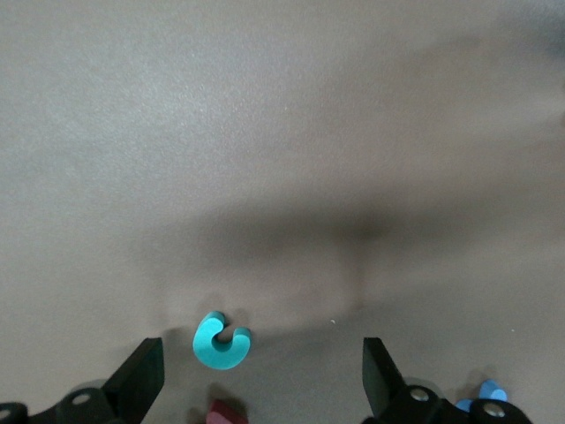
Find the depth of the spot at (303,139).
15.1 centimetres

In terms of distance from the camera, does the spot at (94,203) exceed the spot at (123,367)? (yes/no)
Yes

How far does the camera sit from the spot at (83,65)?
14.1 centimetres

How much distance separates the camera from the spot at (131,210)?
15.0 centimetres

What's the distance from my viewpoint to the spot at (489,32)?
14.8 centimetres

